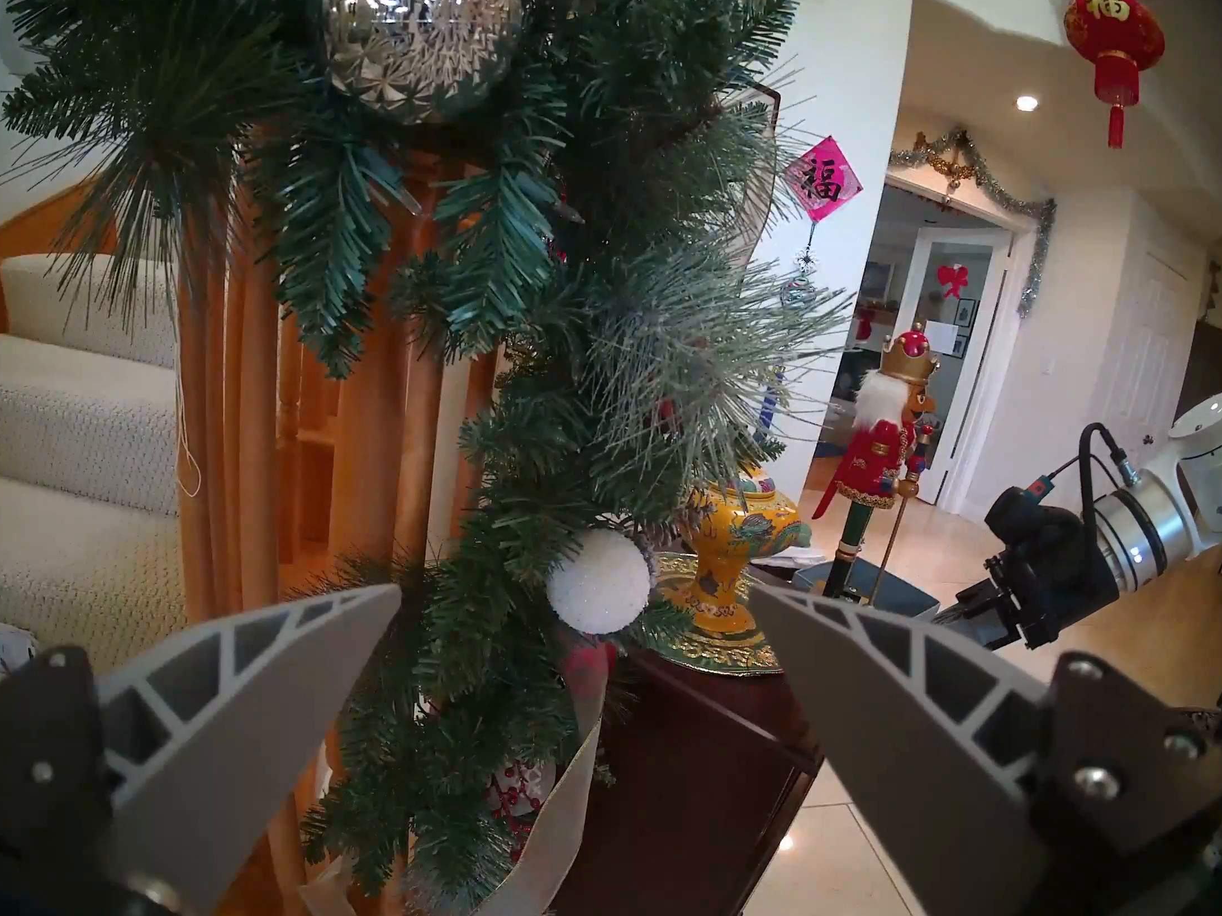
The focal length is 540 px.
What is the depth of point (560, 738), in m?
0.402
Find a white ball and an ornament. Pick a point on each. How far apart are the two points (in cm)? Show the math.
White ball: pixel (597, 587), depth ~ 34.0 cm
Ornament: pixel (423, 3), depth ~ 15.1 cm
Gap across the image ~ 23.7 cm
Depth gap = 34.0 - 15.1 = 18.9 cm
Distance = sqrt(gap across the image**2 + depth gap**2) = sqrt(23.7**2 + 18.9**2) = 30.3 cm
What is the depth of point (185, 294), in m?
0.347
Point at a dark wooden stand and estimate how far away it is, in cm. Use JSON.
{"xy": [716, 757], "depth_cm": 49.6}
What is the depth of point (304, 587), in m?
0.387
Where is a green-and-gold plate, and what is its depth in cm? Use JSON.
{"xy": [741, 653], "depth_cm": 57.0}
